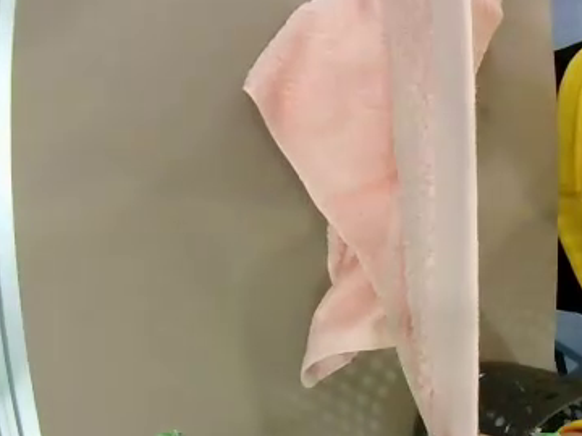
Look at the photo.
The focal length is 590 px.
Query: From where the camera sits, does the spot at pixel (231,34) lie nearer than the spot at pixel (521,275)?
Result: Yes
Query: distance camera the spot at pixel (325,86)
I need it in millimetres. A rough figure will do.
Result: About 536 mm
Query: What depth does the camera see the spot at pixel (518,330) at? I need it in millimetres. A rough figure will do.
Result: About 649 mm
Query: What's the distance to the spot at pixel (379,419) from the camera position? I need it in millimetres. A rough figure will do.
Result: About 609 mm
